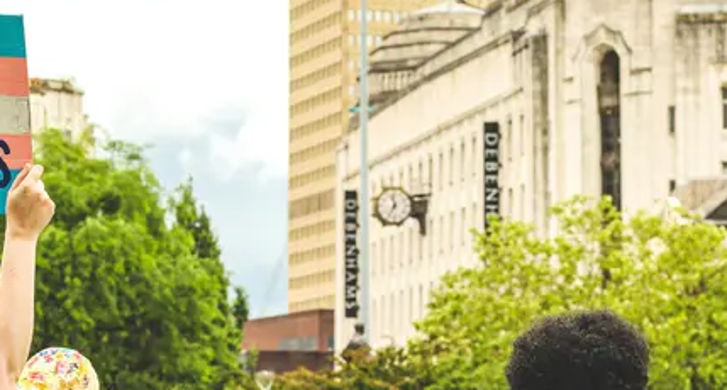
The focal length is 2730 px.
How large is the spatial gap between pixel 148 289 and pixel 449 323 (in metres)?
9.36

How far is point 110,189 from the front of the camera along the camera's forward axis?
65.3 metres

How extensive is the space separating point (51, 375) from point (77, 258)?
52.8m

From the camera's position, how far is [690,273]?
203 ft

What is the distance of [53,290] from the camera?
61525 mm

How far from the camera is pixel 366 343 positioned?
2722 inches

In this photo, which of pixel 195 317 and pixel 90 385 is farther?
pixel 195 317

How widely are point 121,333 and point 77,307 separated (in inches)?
58.6

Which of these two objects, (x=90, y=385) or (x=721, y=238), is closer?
(x=90, y=385)

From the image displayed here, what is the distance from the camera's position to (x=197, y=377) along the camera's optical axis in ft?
208

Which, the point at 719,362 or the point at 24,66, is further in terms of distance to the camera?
the point at 719,362

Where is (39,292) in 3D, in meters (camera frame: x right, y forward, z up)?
(-7.26, 61.18, -2.19)

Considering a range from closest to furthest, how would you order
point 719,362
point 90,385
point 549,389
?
point 549,389
point 90,385
point 719,362

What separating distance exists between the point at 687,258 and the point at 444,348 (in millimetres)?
7574

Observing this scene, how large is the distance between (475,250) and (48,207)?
206 feet

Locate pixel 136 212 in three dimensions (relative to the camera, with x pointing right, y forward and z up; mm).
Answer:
(-5422, 65135, -425)

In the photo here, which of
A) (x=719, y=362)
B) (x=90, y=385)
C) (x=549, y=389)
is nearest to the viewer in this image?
(x=549, y=389)

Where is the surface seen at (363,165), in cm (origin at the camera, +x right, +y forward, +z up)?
(0, 7544, 82)

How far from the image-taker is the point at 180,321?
62.8 metres

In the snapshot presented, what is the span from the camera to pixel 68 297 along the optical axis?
61217mm

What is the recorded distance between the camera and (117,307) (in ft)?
201

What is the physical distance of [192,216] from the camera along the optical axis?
2727 inches

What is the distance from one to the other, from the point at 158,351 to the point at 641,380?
56.4m
